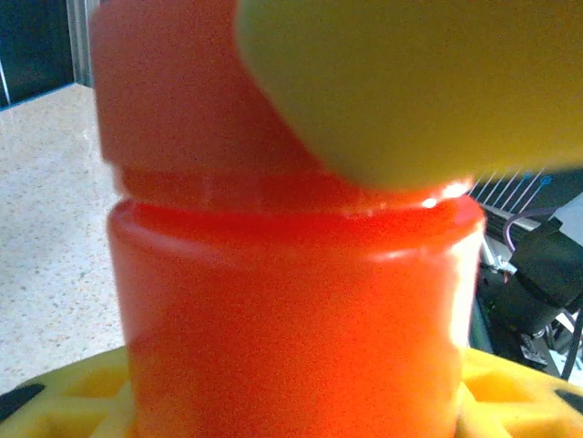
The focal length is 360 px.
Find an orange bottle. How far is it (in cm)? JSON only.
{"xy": [296, 300], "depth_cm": 4.5}
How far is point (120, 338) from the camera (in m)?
0.30
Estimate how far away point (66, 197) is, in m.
0.42
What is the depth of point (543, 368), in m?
0.40
